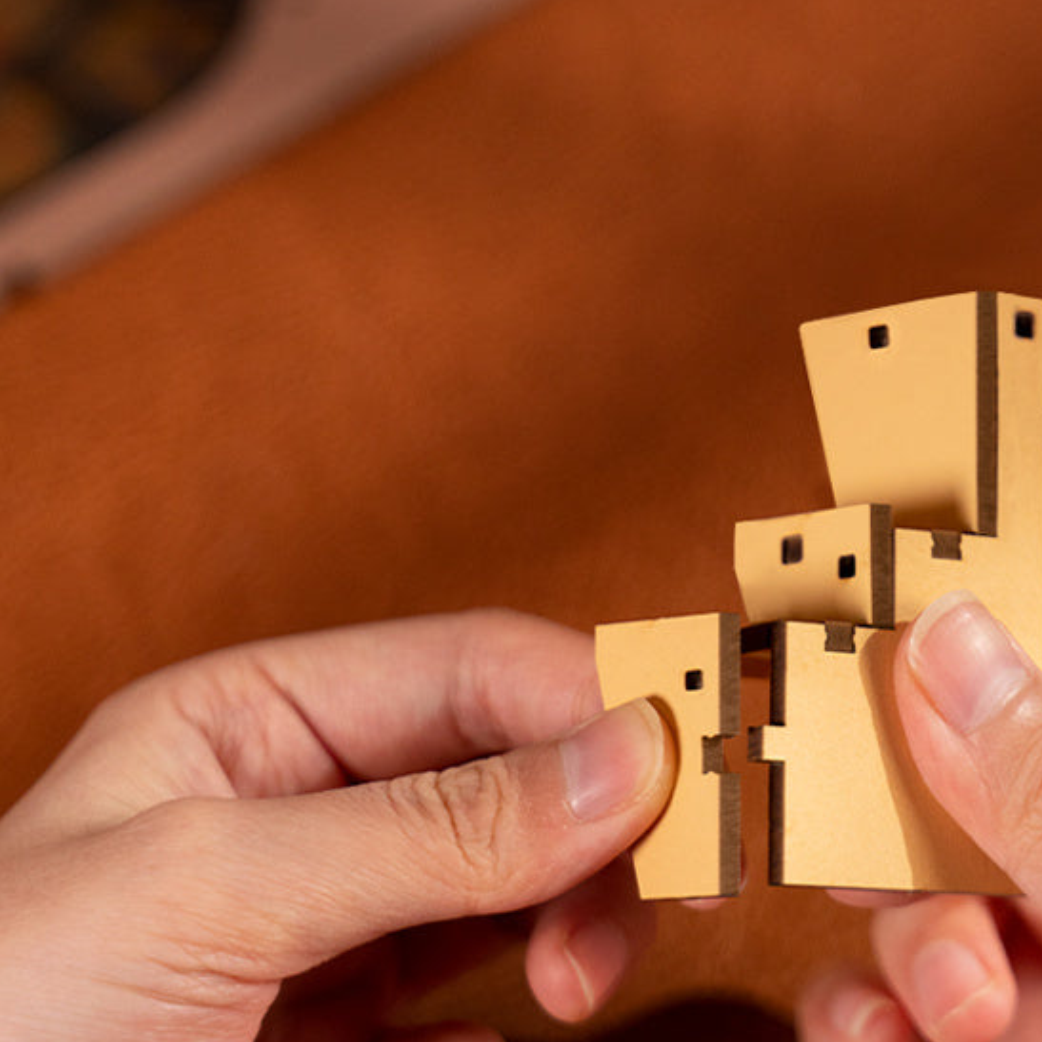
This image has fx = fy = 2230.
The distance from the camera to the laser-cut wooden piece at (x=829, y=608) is 28.6 cm.
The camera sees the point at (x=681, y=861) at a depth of 28.5 cm.
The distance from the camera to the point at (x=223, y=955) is 28.3 cm.
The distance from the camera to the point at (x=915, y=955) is 33.8 cm.
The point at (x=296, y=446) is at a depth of 42.3 cm.
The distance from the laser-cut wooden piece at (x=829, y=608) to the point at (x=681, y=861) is 3.8 cm.
